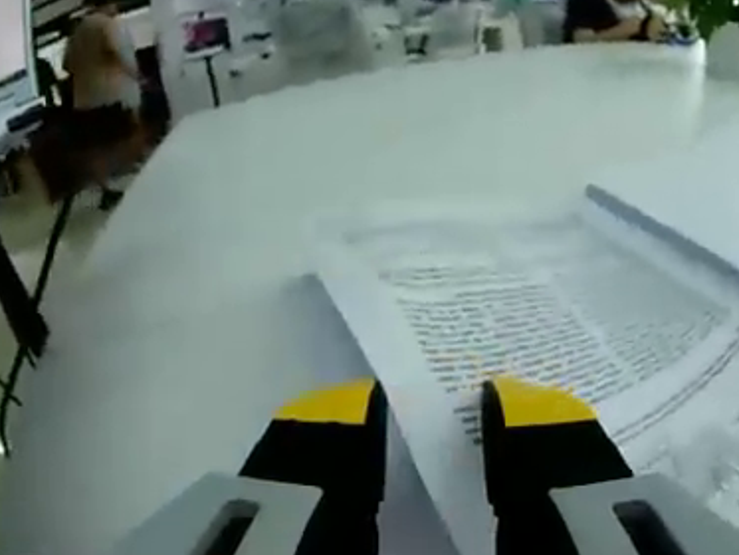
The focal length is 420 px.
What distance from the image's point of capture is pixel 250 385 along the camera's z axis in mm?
197

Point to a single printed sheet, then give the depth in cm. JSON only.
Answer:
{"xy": [569, 314], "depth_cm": 19.3}

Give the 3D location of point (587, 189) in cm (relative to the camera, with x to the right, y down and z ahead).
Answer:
(16.2, -6.2, 27.8)

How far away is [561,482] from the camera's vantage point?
0.218 feet

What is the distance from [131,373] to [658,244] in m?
0.325

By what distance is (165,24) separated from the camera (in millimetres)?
3796

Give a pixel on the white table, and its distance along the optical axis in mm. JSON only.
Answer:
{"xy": [191, 314], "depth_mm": 254}

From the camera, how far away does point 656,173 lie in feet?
0.921

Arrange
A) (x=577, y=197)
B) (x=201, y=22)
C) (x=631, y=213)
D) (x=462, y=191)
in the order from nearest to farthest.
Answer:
(x=631, y=213), (x=577, y=197), (x=462, y=191), (x=201, y=22)

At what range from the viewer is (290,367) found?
0.204 meters

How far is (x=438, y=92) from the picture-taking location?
674mm

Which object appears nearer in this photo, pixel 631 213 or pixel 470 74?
pixel 631 213

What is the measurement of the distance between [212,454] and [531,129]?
0.445m

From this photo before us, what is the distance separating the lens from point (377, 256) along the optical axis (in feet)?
0.825

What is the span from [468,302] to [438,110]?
0.447m

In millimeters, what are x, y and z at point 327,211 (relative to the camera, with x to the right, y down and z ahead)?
(-35, -54, 342)

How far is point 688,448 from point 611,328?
76mm

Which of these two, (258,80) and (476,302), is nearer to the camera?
(476,302)

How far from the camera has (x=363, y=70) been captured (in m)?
1.530
